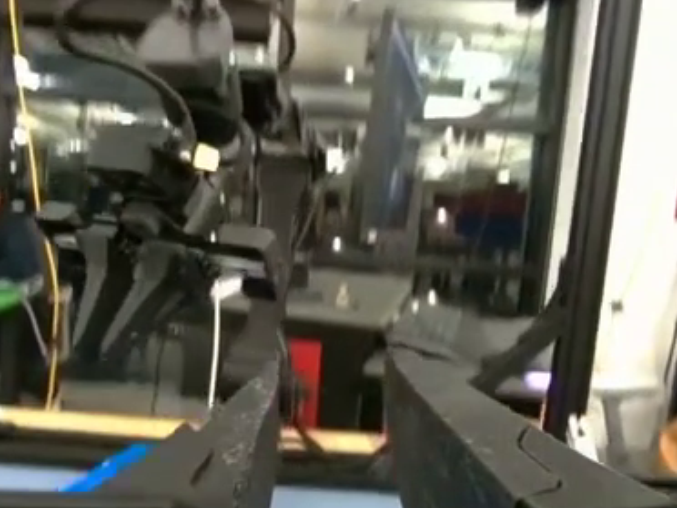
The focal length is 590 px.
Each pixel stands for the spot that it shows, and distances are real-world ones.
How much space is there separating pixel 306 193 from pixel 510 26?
9.290ft

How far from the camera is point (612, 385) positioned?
5.037 feet

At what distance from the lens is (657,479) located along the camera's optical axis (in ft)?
2.554

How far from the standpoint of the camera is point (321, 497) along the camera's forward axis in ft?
2.151

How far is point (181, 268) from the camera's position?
36.6 cm

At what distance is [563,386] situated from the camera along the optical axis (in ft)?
2.335

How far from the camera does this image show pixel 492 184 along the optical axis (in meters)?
3.487

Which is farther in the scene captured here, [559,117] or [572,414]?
[559,117]

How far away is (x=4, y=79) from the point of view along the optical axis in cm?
306.5

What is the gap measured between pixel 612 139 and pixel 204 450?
27.21 inches

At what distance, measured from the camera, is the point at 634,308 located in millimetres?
2582

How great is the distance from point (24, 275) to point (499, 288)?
8.200 feet

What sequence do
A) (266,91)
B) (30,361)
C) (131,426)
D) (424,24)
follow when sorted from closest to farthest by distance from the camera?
(266,91)
(131,426)
(30,361)
(424,24)

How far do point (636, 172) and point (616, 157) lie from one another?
2142mm

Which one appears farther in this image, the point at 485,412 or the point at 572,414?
the point at 572,414

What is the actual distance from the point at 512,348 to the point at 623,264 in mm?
2112

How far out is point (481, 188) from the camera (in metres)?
3.513

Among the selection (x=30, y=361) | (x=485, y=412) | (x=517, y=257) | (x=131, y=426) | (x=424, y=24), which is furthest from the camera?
(x=517, y=257)

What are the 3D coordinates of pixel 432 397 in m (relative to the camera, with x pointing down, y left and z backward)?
(0.020, -0.013, -0.083)

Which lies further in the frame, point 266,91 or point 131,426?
point 131,426

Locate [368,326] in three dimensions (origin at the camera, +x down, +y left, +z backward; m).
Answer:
(0.122, -0.047, -0.999)

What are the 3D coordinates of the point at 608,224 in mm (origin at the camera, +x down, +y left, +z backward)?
(-31, -295, -688)

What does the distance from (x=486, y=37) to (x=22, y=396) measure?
2782 mm
